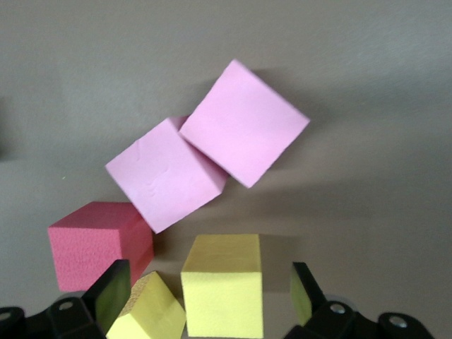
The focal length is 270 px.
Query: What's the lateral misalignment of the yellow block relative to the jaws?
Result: Right: 6 millimeters.
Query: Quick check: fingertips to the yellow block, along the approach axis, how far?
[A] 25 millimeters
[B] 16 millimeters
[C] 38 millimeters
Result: [C] 38 millimeters
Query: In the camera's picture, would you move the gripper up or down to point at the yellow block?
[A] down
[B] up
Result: [A] down
